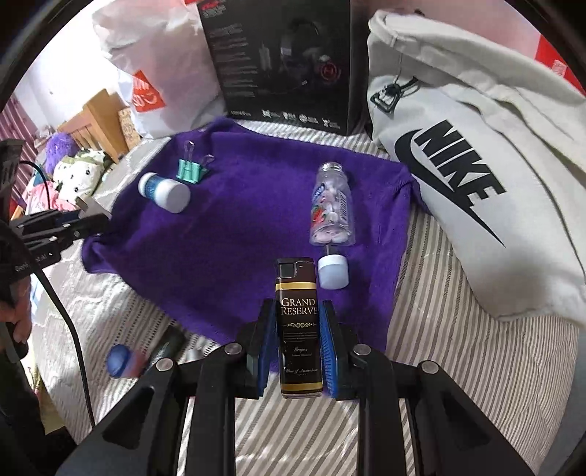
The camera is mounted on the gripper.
What's the camera-distance offset of the surface at (395,73) beyond the dark brown lighter at (297,315)? No need to be exact. Use a full sentence.
The distance from the camera to the surface at (395,73) minus the distance to the dark brown lighter at (297,315) comes out to 62 mm.
How far is the cap at (332,271) from me, looking through this camera? No need to be exact. Use a full sentence.
From the lens, the cap at (332,271) is about 170 mm away.
So how far is the surface at (425,348) from the cap at (332,271)? No need to be exact. Use a full sentence.
Measured point to point, the surface at (425,348) and the cap at (332,271) are 106 mm apart.
What margin of depth does the surface at (187,265) have over the surface at (425,348)? No need to be exact. Use a full sentence.
The surface at (187,265) is farther from the camera than the surface at (425,348) by 53 mm.
How far back from the lens is the towel at (227,238)? No need to be exact. Use a full sentence.
The towel at (227,238) is at a depth of 217 mm.
